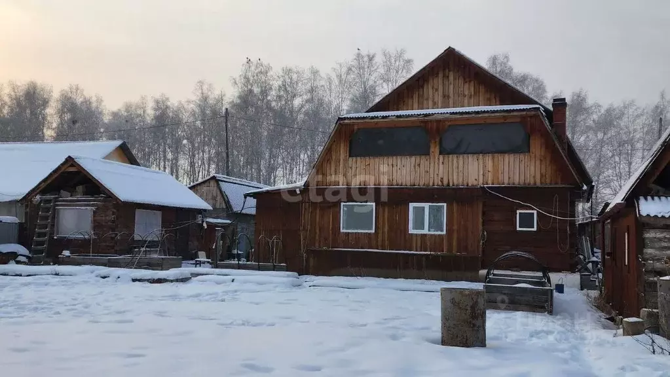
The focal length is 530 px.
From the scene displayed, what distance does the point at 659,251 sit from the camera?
8.91m

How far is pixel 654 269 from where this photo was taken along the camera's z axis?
883cm

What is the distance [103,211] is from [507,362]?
19108 millimetres

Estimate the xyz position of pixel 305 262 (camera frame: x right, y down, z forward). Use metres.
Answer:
(-1.00, 2.49, 17.98)

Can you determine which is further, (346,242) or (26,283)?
(346,242)

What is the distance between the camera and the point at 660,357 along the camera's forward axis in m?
6.64

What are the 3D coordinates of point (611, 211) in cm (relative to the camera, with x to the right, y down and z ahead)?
(523, 43, 1008)

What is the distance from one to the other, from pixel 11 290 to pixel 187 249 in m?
13.5

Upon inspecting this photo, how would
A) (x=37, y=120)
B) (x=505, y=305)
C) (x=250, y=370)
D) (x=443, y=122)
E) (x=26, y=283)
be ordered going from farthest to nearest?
(x=37, y=120), (x=443, y=122), (x=26, y=283), (x=505, y=305), (x=250, y=370)

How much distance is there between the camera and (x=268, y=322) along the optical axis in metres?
8.93

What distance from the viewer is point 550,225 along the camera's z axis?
1552 centimetres

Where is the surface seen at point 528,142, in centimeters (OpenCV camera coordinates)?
(579, -138, 1596)

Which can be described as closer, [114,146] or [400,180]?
[400,180]

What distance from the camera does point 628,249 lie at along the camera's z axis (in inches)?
398

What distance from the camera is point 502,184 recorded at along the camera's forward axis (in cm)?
1595

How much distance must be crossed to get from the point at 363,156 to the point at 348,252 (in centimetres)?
317

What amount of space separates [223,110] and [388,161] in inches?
1402

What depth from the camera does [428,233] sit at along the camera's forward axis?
651 inches

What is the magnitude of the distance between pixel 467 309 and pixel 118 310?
634 centimetres

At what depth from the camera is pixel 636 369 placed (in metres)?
6.21

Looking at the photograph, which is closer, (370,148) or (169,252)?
(370,148)

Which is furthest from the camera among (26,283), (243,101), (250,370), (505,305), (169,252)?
(243,101)

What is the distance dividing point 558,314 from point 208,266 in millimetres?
12908
